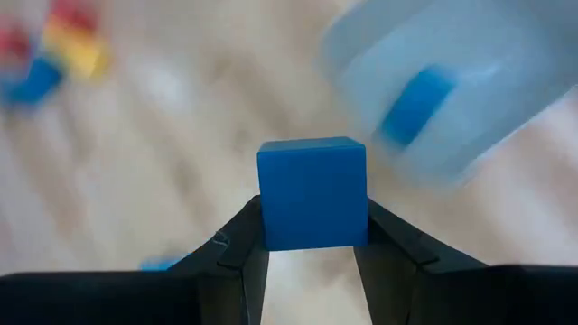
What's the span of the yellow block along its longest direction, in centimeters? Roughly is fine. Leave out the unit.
7
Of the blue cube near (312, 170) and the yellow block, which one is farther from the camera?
yellow block
